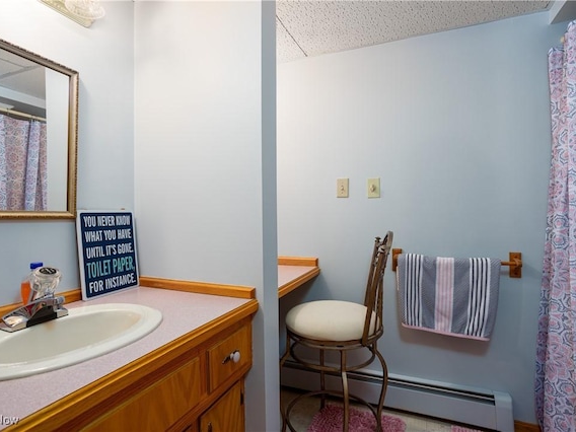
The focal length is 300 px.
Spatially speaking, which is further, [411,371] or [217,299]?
[411,371]

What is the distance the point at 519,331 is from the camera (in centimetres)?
157

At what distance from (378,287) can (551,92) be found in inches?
50.4

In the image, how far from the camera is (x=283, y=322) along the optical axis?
2.04m

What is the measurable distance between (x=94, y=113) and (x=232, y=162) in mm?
542

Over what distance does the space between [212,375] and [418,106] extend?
1.68m

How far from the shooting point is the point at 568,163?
131 cm

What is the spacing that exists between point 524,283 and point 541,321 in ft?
0.63

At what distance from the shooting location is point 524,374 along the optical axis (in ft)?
5.13

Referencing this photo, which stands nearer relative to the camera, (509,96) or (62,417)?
(62,417)

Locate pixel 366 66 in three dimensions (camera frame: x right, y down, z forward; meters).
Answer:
(0.47, -0.90, 1.82)

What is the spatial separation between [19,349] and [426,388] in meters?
1.81

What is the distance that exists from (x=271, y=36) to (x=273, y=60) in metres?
0.08

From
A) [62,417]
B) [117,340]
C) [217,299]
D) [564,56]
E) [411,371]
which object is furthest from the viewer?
[411,371]

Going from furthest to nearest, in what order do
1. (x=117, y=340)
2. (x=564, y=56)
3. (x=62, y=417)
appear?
(x=564, y=56) > (x=117, y=340) > (x=62, y=417)

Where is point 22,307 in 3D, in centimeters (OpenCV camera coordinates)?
(-69, 24, 78)

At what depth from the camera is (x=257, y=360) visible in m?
1.04

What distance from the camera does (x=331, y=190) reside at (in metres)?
1.90

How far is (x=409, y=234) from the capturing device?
1744mm

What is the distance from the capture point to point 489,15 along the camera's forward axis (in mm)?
1555

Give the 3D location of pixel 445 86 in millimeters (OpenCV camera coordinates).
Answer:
(876, -719, 1678)

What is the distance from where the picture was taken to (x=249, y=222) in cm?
104
